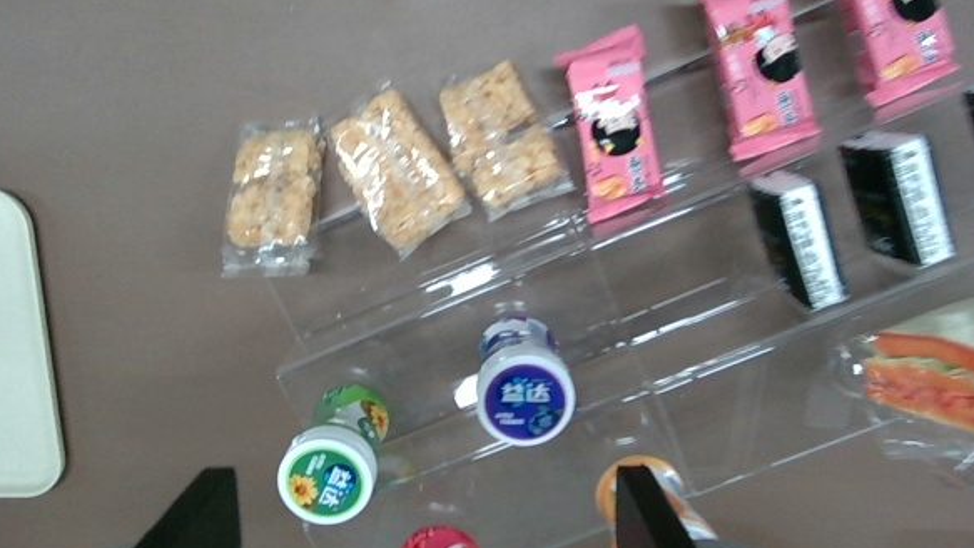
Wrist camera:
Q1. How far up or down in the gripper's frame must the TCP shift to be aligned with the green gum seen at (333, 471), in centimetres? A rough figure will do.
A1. Down 10 centimetres

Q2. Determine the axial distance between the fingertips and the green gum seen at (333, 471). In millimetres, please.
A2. 196 millimetres

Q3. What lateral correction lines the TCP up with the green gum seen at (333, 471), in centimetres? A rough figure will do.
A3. Left 7 centimetres

